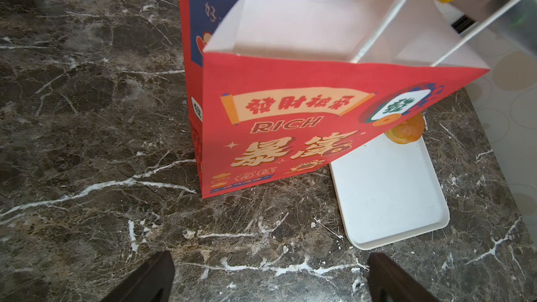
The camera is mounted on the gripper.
Quick one: lateral offset from the jaws to the white tray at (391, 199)? (in m)
Answer: 0.249 right
Along the tool's pointing axis, how far past the tip is the white tray? (in m)
Answer: 0.265
